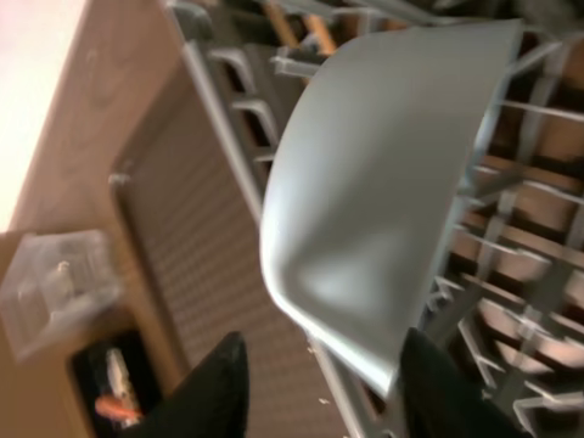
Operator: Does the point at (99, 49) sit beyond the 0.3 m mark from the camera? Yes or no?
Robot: Yes.
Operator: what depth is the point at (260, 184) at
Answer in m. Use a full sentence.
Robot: The camera depth at the point at (260, 184) is 0.232 m.
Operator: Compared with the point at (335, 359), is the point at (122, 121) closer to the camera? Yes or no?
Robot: No.
